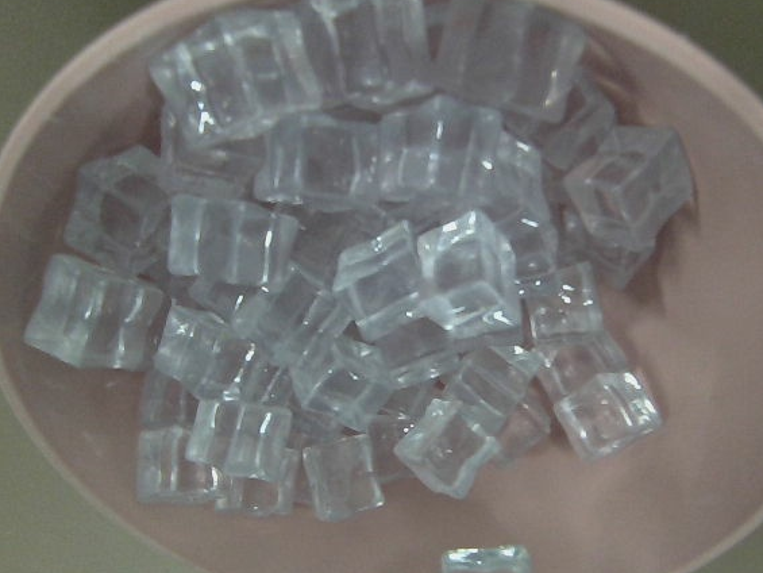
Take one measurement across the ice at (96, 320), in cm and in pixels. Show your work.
True size: about 2.6 cm
Edge pixels: (81, 367), (112, 272)
Size in pixels = sqrt((112 - 81)^2 + (367 - 272)^2) = 100 px
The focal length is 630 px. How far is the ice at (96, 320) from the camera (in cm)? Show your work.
Distance = focal length * true size / size in pixels = 630 * 2.6 / 100 = 16.4 cm
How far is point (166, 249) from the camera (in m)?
0.162
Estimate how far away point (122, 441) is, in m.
0.198
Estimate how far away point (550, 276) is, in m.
0.176
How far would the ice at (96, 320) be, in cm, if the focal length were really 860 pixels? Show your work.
Distance = focal length * true size / size in pixels = 860 * 2.6 / 100 = 22.4 cm
